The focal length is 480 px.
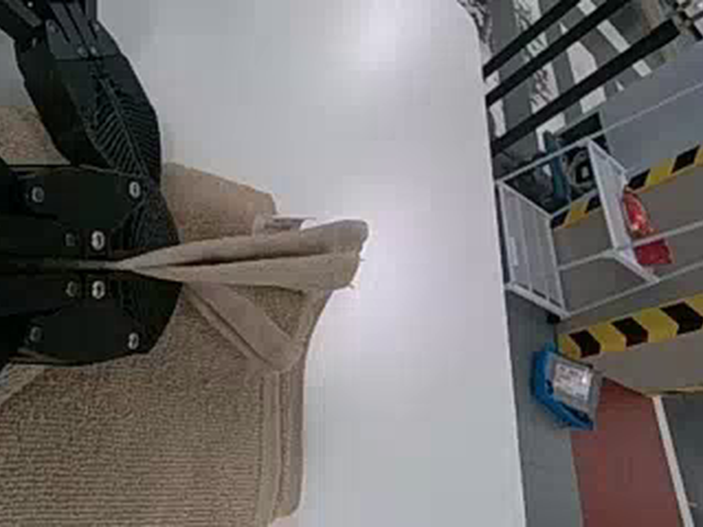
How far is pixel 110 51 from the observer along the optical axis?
25.9 centimetres

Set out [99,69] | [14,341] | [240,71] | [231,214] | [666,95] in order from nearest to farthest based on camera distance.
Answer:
[14,341], [99,69], [231,214], [240,71], [666,95]

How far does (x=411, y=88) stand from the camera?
1.736 feet

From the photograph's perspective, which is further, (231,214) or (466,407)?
(466,407)

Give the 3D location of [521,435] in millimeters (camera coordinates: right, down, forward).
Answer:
(631, 641, 1780)

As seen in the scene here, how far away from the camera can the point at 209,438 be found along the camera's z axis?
0.816ft

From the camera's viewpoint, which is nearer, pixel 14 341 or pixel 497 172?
pixel 14 341

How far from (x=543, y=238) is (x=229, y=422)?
7.269 feet

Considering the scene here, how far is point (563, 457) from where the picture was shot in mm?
1893

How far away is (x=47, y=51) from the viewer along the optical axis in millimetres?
224

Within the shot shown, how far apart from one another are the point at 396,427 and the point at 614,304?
192.2 cm

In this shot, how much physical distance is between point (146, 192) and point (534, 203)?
2.417m

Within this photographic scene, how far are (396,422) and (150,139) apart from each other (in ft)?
0.816

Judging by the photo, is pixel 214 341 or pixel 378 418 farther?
pixel 378 418

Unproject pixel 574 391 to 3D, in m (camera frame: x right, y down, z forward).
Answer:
(0.856, 0.495, 1.847)

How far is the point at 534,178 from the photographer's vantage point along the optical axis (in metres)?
2.500

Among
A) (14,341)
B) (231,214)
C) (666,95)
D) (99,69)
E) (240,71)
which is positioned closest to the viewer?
(14,341)

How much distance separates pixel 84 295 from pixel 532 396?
198.6 cm

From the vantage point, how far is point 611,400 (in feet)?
7.548

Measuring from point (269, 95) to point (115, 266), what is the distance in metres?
0.253

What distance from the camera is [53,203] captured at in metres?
0.157

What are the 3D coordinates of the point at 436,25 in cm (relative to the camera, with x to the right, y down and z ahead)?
(11.1, -31.3, 62.4)

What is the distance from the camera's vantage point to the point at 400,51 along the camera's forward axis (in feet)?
1.790
